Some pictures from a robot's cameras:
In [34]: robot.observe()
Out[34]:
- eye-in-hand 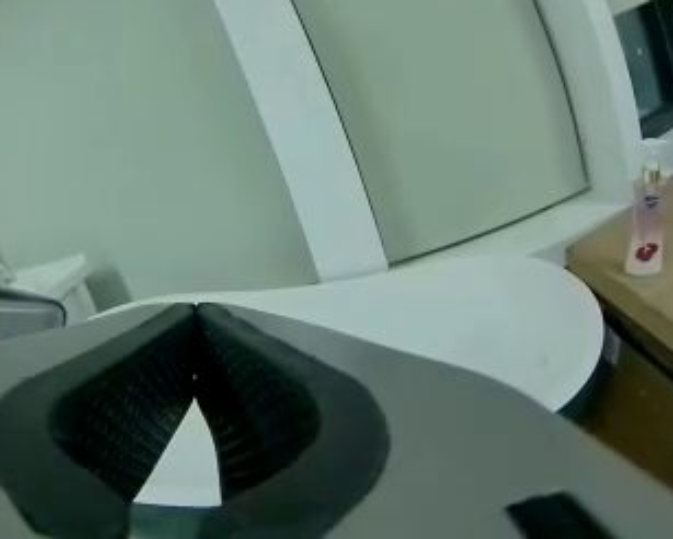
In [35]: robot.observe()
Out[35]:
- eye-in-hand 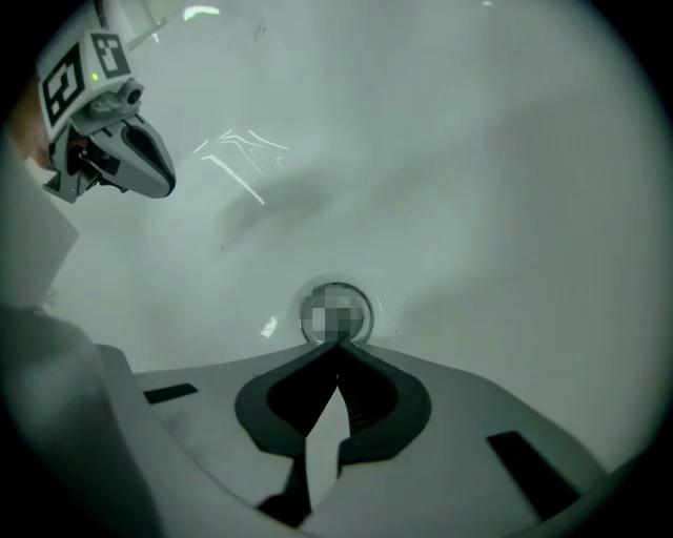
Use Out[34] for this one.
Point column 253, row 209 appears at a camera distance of 1180 mm.
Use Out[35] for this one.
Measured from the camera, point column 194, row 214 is 182 mm away.
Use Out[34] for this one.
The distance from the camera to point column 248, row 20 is 742 mm.
